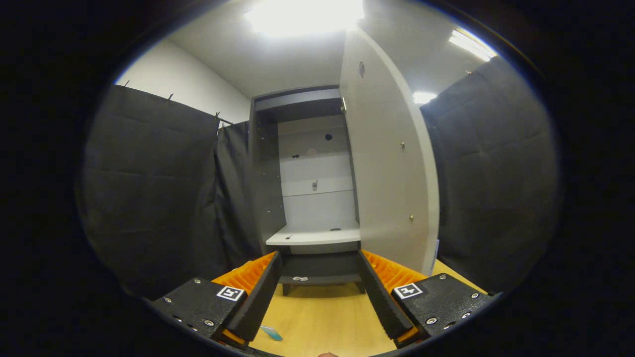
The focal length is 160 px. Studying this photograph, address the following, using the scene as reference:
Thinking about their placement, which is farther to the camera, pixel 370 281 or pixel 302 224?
pixel 302 224

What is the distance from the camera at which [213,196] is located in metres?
1.063

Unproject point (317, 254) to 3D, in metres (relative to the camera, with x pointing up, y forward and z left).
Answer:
(-0.399, 0.750, 0.021)

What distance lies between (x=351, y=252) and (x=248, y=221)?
0.767 m

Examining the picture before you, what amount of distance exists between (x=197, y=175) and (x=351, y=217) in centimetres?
114.5

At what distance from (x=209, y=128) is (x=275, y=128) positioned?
0.899m

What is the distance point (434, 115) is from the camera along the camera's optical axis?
0.902m

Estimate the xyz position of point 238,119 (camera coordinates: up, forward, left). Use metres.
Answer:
(0.988, 1.767, 1.087)

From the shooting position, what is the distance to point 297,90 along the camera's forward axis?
1.773 feet

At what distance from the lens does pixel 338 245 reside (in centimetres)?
74.4

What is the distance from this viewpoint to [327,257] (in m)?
0.699

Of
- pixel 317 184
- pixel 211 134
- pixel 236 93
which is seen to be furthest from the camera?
pixel 236 93

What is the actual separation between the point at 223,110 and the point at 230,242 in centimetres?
165.9

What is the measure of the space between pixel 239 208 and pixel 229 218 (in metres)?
0.126

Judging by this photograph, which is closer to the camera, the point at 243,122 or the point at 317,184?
the point at 317,184

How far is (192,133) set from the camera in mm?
939

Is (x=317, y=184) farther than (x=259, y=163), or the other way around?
(x=317, y=184)

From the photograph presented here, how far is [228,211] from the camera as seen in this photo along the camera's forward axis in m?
1.074

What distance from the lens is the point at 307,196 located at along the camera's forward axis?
782 millimetres

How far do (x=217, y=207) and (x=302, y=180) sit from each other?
2.584ft

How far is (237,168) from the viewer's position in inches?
46.10

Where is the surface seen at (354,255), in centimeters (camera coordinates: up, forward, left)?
(-38.0, 69.2, -15.6)

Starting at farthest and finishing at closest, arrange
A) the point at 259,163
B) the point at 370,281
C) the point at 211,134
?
1. the point at 211,134
2. the point at 259,163
3. the point at 370,281
